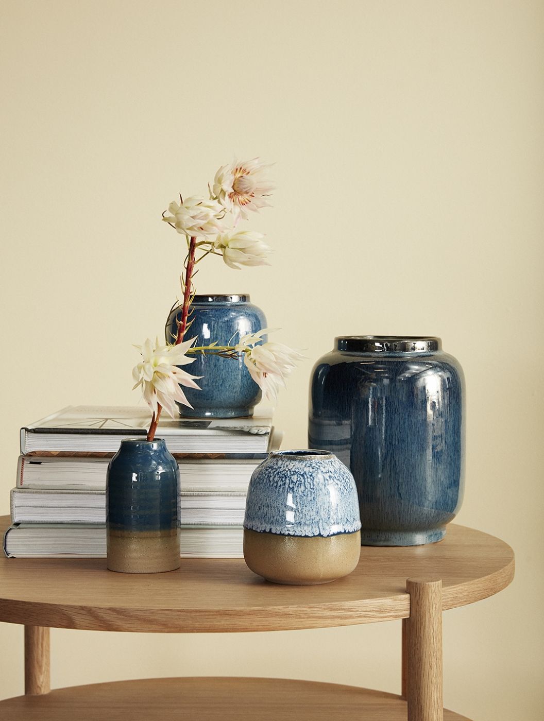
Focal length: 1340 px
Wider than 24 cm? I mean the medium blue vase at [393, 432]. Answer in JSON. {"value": false}
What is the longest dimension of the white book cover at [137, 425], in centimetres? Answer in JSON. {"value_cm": 27}
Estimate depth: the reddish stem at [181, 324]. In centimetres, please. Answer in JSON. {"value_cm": 142}
